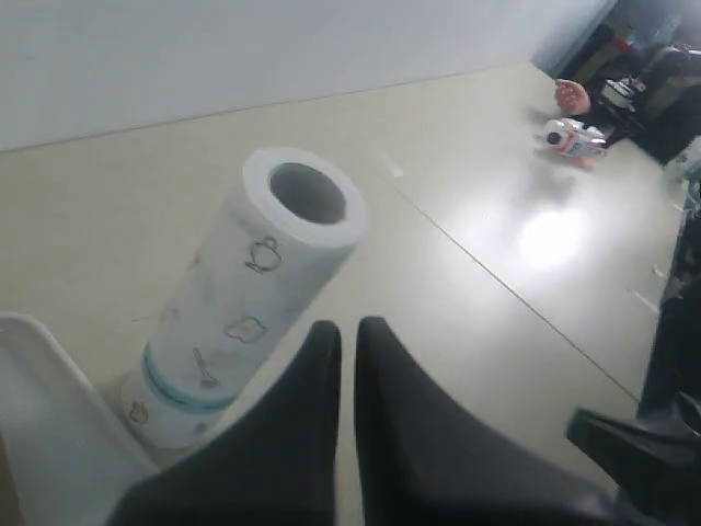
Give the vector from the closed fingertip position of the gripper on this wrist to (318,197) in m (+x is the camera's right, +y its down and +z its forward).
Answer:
(-0.020, -0.056, 0.204)

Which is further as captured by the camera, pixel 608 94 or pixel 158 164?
pixel 608 94

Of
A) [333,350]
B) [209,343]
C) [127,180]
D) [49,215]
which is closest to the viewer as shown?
[333,350]

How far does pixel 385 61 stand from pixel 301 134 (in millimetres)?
279

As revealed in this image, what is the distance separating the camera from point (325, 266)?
0.29 metres

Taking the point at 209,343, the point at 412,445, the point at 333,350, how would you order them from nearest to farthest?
the point at 412,445, the point at 333,350, the point at 209,343

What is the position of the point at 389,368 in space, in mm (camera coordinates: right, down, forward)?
(7, 22, 93)

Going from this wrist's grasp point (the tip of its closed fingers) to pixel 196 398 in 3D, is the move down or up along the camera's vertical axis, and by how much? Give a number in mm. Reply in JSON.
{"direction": "down", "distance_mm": 74}

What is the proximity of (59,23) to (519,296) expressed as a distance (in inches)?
25.70

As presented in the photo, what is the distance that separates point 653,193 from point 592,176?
0.818ft

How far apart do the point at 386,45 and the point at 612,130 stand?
2.448 feet

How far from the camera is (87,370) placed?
428 mm

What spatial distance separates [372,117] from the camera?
3.250 ft

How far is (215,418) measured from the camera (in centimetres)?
39.4

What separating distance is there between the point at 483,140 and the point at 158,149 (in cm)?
73.6

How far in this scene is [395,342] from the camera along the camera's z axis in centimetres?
10.2

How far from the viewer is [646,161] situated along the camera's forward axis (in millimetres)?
1629

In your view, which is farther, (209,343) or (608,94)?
(608,94)

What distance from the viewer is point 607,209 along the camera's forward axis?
1200 mm

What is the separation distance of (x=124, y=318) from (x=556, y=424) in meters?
0.48

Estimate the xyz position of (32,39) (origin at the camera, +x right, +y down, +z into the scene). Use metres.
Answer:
(-0.276, -0.173, 0.475)

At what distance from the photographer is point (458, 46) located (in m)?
1.21

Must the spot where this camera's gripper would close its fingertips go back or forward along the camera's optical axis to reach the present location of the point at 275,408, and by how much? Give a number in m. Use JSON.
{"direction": "back", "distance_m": 0.040}

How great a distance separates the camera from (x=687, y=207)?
4.818ft

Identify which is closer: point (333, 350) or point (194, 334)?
point (333, 350)

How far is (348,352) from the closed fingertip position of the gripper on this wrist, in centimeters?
45.6

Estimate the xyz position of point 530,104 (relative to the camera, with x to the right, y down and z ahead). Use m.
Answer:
(0.509, -0.375, 1.516)
